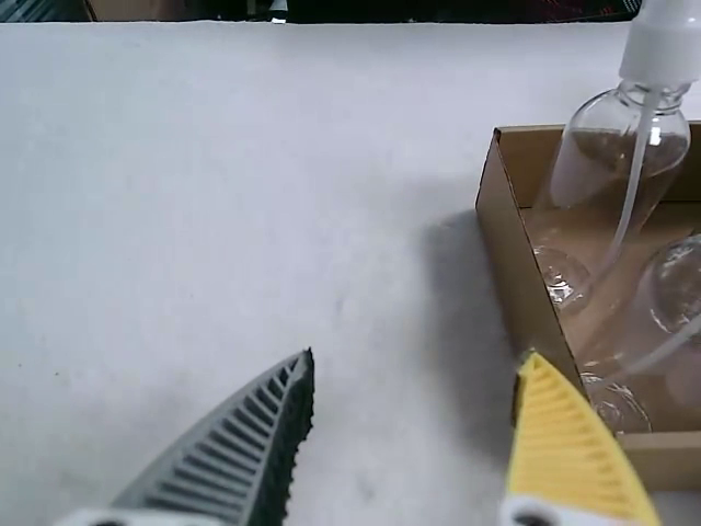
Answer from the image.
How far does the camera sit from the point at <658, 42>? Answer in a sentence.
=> The distance between the lens and the point at <658, 42> is 0.157 meters.
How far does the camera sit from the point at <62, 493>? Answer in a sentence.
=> The distance between the lens and the point at <62, 493> is 0.207 meters.
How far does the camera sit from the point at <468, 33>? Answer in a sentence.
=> The distance between the lens and the point at <468, 33> is 0.435 meters.
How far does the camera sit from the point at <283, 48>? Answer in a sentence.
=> The distance between the lens and the point at <283, 48> is 0.428 meters.
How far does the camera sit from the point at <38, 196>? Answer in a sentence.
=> The distance between the lens and the point at <38, 196> is 0.319 meters.
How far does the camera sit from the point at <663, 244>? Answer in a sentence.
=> The distance between the lens and the point at <663, 244> is 0.277 meters.
